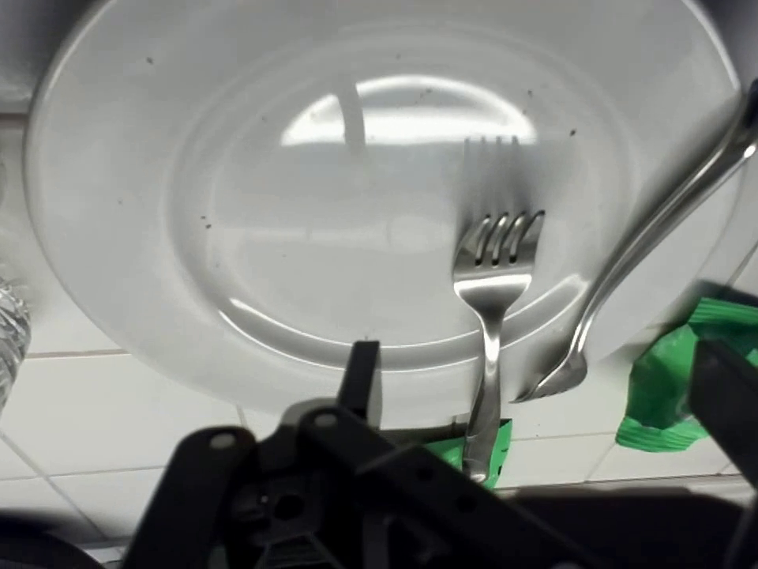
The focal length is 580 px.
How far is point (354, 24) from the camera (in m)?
0.134
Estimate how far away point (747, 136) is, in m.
0.158
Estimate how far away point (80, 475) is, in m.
0.316
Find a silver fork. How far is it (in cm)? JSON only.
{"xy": [494, 258], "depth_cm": 20.5}
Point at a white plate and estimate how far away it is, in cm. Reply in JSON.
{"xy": [277, 141], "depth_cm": 16.4}
